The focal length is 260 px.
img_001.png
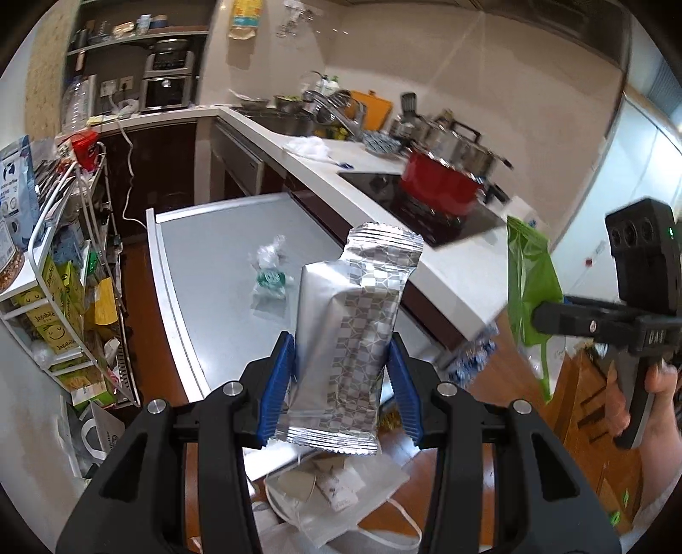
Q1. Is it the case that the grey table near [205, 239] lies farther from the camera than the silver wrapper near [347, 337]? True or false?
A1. true

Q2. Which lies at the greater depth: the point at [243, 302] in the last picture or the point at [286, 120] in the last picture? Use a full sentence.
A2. Between the point at [243, 302] in the last picture and the point at [286, 120] in the last picture, the greater distance from the camera belongs to the point at [286, 120] in the last picture.

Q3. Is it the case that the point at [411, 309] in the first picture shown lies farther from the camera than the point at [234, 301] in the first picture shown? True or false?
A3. true

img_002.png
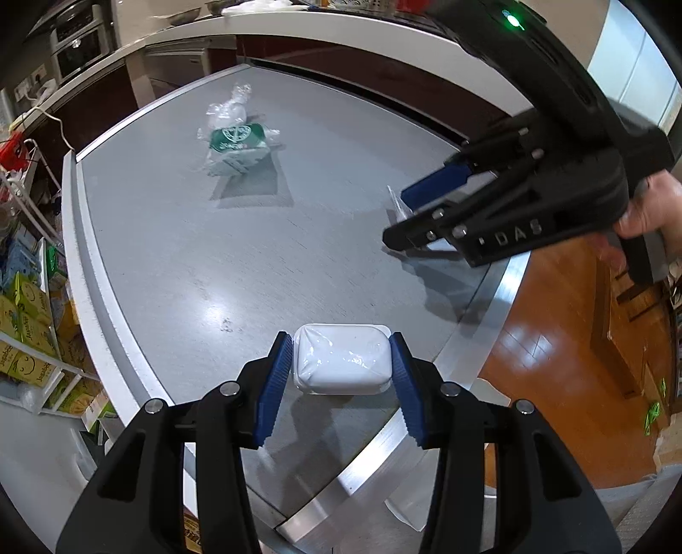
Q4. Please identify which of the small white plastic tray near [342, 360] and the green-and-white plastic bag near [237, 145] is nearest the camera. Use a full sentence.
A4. The small white plastic tray near [342, 360] and the green-and-white plastic bag near [237, 145] differ in depth, and the closer of them is the small white plastic tray.

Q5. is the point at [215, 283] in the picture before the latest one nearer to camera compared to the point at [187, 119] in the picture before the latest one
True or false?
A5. true

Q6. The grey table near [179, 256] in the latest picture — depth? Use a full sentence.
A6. By my estimate, the grey table near [179, 256] in the latest picture is 15.9 cm from the camera.

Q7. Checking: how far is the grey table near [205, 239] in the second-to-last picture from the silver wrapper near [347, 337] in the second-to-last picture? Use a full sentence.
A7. The silver wrapper near [347, 337] in the second-to-last picture lies at a distance from the grey table near [205, 239] in the second-to-last picture of about 46.9 cm.

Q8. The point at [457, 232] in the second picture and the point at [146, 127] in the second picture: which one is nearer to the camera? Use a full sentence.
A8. Comparing the point at [457, 232] in the second picture with the point at [146, 127] in the second picture, the nearer to the camera is the point at [457, 232] in the second picture.

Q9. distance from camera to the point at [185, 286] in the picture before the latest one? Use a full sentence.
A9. The distance from the camera to the point at [185, 286] in the picture before the latest one is 38.1 cm.

